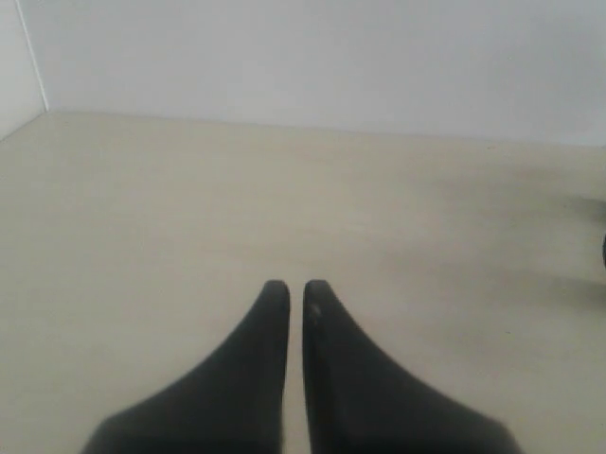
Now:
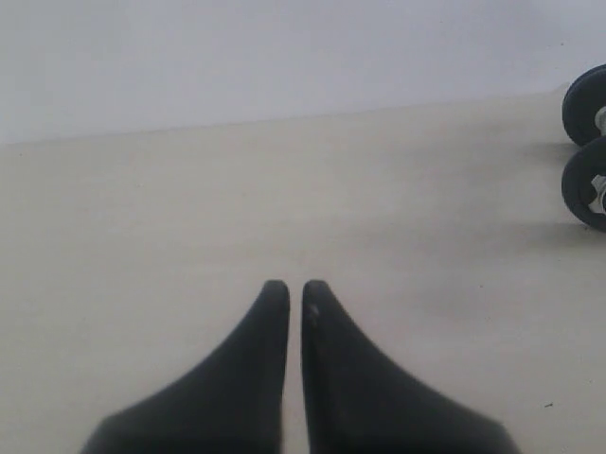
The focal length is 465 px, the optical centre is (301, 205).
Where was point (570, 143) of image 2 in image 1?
out of view
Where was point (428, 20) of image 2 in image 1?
[488, 56]
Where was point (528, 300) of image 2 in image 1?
[553, 357]
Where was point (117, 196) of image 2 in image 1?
[155, 177]
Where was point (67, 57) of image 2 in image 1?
[129, 34]
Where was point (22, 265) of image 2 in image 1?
[54, 229]
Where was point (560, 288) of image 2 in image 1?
[586, 351]
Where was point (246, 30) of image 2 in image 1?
[306, 37]
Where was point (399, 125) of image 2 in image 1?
[441, 155]
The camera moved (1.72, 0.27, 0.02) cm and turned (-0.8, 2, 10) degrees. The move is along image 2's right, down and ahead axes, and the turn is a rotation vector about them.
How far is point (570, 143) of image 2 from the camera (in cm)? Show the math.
In image 1: out of view, so can't triangulate
Depth by eye: about 52.0 cm
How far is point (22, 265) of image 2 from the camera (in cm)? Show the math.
In image 1: (54, 229)
Lens distortion: small
Corrected for the turn = (54, 229) rotated by (0.8, -2, -10) degrees = (41, 268)
Shift in x = 41 - 22 = 19 px
Pixels from centre = 41 - 301 = -260 px
Depth = (focal length * move right - pixels from centre * move ahead) / shift = (465 * 1.72 - (-260) * 0.02) / 19 = (799.8 - (-5.2)) / 19 = 805 / 19 = 42.4 cm
